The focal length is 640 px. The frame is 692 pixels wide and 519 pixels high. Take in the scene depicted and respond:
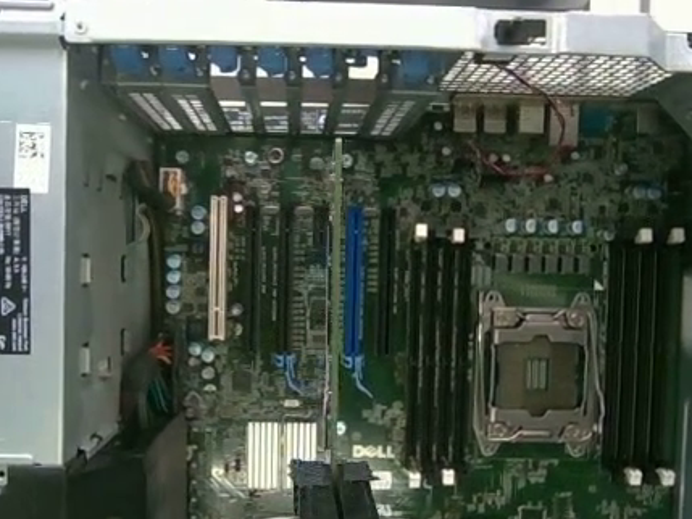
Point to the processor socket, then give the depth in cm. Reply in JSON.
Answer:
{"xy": [536, 374], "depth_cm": 39.8}

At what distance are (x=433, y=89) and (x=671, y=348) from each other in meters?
0.241

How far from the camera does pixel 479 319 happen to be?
1.290 feet

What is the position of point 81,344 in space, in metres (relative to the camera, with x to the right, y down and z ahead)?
(-0.111, 0.036, 0.260)

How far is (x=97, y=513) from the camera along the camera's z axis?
249mm

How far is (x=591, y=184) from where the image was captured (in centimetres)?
40.5

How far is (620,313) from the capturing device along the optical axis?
0.403m

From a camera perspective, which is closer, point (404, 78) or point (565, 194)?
point (404, 78)

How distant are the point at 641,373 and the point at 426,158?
189mm

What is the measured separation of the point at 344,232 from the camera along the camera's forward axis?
1.274 feet

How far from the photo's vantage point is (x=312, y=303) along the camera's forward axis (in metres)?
0.390

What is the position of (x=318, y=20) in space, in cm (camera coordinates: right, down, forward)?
(-1.1, -9.0, 24.1)

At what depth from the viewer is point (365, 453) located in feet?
1.284

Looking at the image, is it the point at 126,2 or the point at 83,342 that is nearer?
the point at 126,2

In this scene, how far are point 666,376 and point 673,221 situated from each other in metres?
0.097

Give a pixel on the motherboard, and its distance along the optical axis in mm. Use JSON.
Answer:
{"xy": [275, 374], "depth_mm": 388}

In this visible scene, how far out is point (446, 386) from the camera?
39.4 cm

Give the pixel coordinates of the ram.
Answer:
[334,308]

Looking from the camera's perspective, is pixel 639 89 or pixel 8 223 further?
pixel 639 89

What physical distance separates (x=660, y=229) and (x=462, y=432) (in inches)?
6.84
